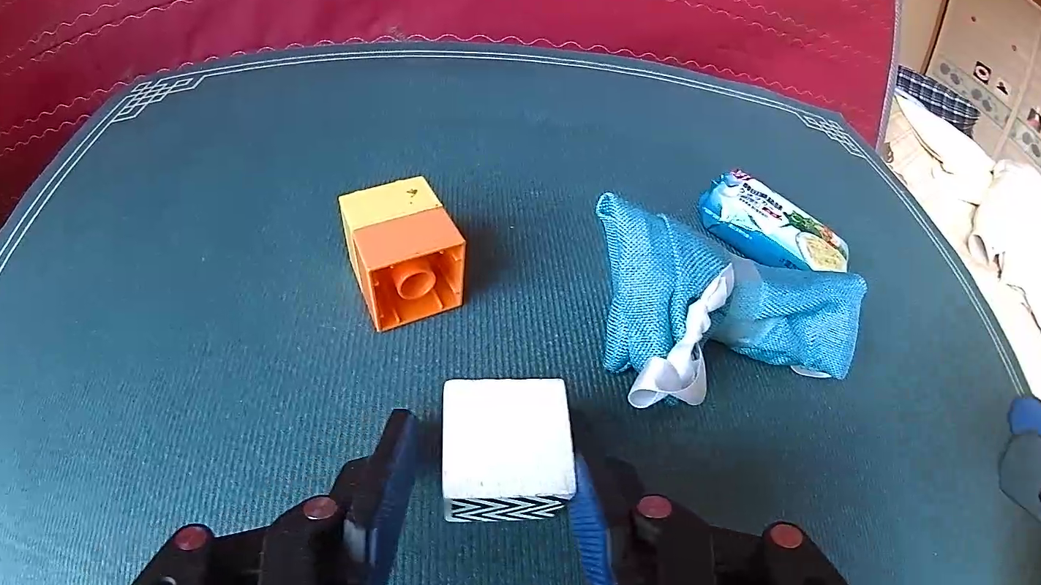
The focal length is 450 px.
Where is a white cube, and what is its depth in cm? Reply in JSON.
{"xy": [507, 436], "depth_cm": 10.1}
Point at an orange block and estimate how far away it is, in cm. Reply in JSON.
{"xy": [408, 252], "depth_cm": 13.3}
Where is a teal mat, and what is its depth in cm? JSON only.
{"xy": [196, 347], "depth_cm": 13.8}
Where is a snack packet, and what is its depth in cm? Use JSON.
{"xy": [774, 223], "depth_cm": 18.1}
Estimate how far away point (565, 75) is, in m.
0.307
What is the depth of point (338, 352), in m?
0.145
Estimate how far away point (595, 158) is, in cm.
23.4
